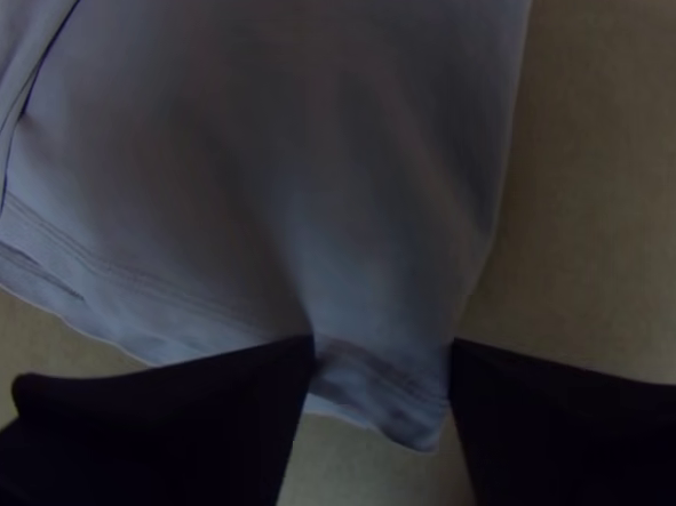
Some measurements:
how far between the point at (453,154) and the point at (171,46)
Give it in meters.
Answer: 0.101 m.
What is the depth value of the point at (251,233)? Give it in meters.
Answer: 0.113 m.
How far does the point at (378,2) lie from the point of view of this shot? Give it in meters.
Answer: 0.106 m.
